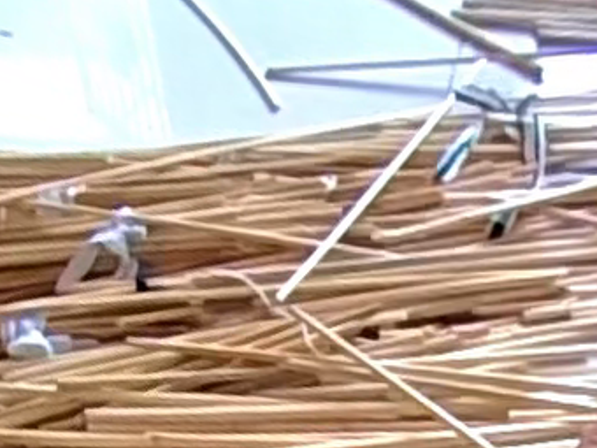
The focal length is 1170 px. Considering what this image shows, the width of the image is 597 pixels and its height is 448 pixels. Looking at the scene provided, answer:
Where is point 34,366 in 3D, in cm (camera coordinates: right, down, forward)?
(-17.8, 9.6, 78.1)

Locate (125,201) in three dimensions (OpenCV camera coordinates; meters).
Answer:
(-0.131, -0.017, 0.882)

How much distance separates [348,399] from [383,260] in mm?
124

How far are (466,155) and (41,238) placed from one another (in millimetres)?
331

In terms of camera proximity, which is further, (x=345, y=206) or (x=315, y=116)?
(x=315, y=116)

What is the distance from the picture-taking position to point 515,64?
1.036m

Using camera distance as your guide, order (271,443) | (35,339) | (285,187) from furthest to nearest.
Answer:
(285,187) → (35,339) → (271,443)

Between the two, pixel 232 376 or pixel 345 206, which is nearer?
pixel 232 376

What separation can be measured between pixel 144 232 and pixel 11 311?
0.370 ft

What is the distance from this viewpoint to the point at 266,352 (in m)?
0.772

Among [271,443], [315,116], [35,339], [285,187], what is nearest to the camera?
[271,443]

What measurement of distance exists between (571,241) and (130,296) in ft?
1.033

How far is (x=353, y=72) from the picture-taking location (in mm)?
1065

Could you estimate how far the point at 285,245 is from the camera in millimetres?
847

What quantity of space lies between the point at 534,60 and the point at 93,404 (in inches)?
20.61

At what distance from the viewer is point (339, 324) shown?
31.68 inches

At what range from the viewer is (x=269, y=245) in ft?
2.778

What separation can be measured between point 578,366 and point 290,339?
0.605 ft

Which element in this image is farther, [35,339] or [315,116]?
[315,116]

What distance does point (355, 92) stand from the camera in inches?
42.60

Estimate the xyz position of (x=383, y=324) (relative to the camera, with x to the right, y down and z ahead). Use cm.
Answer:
(5.7, 6.8, 80.7)

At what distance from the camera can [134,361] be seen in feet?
2.563

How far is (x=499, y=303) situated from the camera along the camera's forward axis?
819 millimetres
